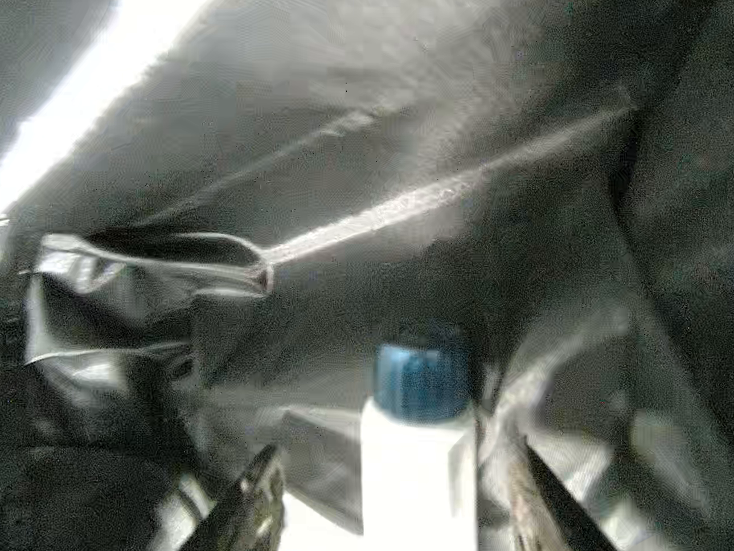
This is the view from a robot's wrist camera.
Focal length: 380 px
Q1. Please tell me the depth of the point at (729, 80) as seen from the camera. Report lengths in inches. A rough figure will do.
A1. 3 inches.

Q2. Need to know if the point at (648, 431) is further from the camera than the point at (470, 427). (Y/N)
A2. N.

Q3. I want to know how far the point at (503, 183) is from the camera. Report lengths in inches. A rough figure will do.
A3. 5 inches.

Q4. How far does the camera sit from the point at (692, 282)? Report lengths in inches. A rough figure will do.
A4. 3 inches.

